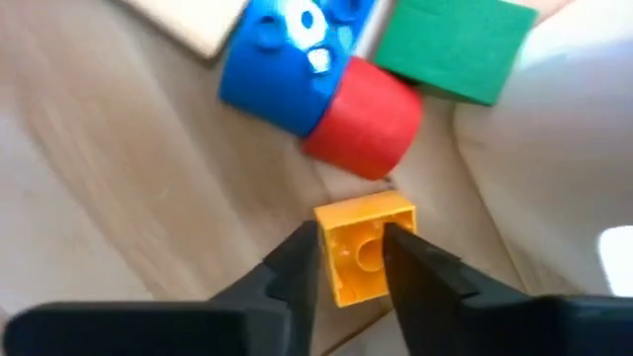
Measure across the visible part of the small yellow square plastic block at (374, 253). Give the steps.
Real size ≈ 3.6 cm
Opposite edges: (361, 197), (384, 296)
Size in pixels = √((384 − 361)² + (296 − 197)²) = 102 px
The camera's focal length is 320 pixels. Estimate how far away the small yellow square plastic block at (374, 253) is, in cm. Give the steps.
Depth = focal length × real size / size in pixels = 320 × 3.6 / 102 = 11.3 cm
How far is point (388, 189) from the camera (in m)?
0.130
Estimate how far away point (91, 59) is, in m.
0.099
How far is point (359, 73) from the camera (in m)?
0.098
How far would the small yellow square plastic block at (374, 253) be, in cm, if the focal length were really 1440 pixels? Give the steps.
Depth = focal length × real size / size in pixels = 1440 × 3.6 / 102 = 50.8 cm
